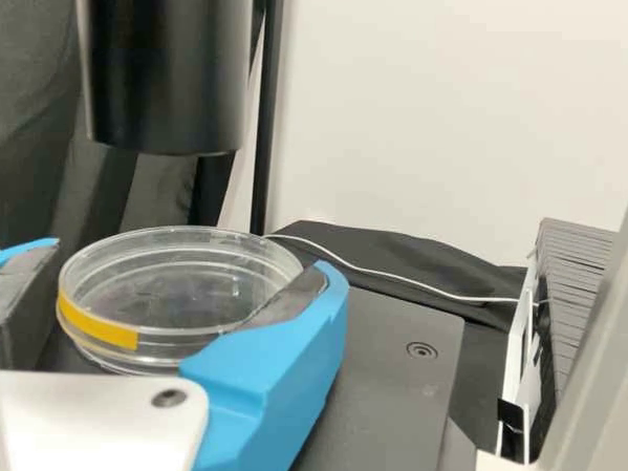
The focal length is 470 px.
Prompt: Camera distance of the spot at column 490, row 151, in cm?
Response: 74.7 cm

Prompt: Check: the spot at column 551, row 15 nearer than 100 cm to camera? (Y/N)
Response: Y

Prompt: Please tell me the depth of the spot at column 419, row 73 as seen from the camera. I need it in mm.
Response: 740 mm

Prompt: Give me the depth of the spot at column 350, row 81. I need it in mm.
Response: 787 mm

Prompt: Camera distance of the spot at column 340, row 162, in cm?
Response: 84.4 cm

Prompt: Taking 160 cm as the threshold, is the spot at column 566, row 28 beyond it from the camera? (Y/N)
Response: N

